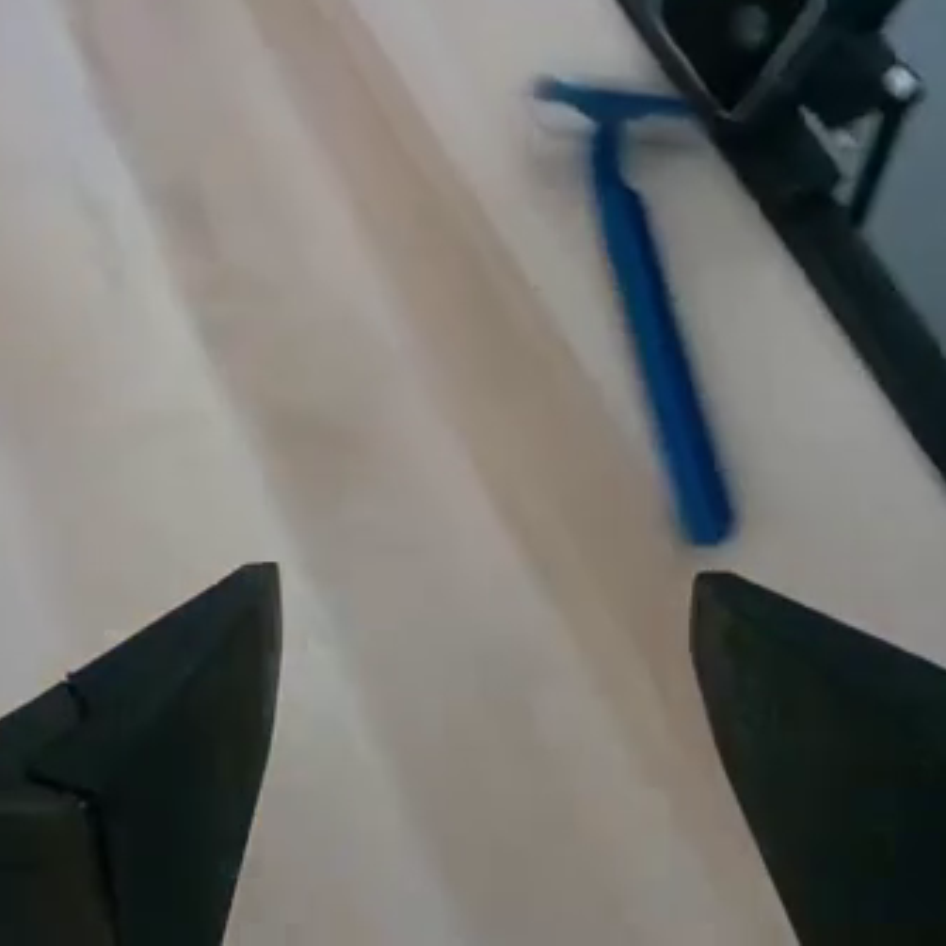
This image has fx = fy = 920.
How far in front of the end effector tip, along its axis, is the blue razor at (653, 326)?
12.0 centimetres forward.
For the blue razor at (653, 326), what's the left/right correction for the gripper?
It comes to 4.9 centimetres to the right.
